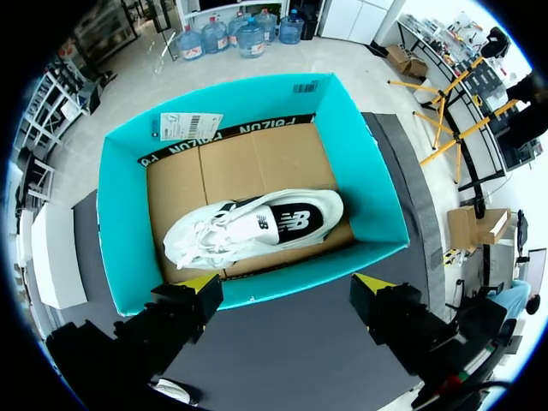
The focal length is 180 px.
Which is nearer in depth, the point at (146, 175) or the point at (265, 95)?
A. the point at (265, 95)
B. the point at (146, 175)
A

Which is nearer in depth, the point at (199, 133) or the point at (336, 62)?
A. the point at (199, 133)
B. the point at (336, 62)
A

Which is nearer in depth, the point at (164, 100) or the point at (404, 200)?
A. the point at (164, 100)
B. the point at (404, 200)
B

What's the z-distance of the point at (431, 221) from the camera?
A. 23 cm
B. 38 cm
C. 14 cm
B

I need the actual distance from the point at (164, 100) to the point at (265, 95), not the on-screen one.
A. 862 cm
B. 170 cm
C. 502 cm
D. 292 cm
B

